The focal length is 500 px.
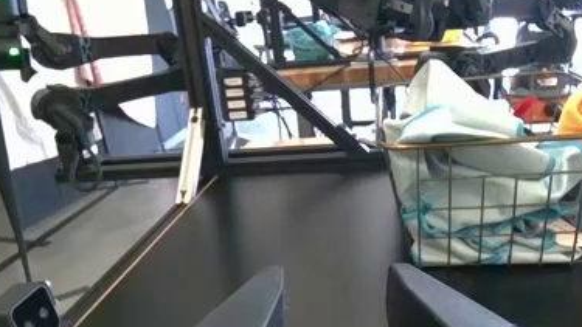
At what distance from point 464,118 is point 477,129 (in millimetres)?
13

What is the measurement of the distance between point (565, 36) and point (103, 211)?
299.6 cm

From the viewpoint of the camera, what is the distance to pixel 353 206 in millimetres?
603

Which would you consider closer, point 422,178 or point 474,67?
point 422,178

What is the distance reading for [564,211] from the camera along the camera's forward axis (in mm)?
420

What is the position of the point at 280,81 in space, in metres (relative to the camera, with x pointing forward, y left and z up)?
(0.731, 0.015, 0.115)

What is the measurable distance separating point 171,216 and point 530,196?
0.43 meters

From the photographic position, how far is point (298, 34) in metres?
2.03

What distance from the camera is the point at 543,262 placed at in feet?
1.38

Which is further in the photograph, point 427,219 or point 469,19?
point 469,19

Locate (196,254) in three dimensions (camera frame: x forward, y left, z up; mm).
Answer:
(529, 99, -97)

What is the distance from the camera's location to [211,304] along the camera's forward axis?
43.3 centimetres

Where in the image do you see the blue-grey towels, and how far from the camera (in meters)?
[488, 163], 0.390 meters

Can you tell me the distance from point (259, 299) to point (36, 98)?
80.5cm

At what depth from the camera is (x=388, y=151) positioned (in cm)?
39.9

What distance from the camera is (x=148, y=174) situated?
0.82 metres

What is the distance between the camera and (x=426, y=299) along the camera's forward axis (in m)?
0.09

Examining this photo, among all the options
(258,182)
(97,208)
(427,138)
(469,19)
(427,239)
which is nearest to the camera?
(427,138)
